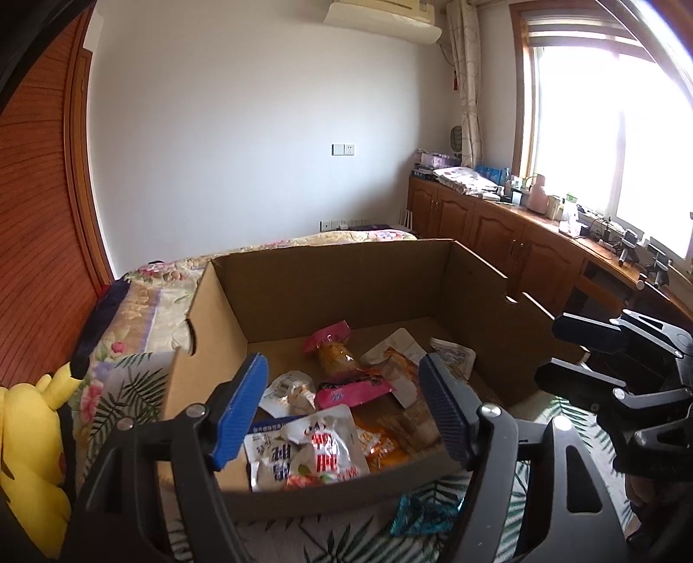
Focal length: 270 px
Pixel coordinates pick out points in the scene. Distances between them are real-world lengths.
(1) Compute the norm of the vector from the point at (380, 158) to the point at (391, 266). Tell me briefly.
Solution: Just about 73.8 in.
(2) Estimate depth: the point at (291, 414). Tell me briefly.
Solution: Depth: 9.0 in.
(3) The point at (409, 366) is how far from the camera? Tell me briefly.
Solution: About 10.9 in.
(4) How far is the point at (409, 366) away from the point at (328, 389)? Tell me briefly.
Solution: They're about 3.6 in apart.
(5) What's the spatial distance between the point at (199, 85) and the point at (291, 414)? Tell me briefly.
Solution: 77.1 in
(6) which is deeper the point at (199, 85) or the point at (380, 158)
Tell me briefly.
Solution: I think the point at (380, 158).
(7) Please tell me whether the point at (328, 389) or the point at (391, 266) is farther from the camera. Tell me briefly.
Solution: My answer is the point at (391, 266).
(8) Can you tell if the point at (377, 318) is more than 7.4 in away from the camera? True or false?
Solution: True
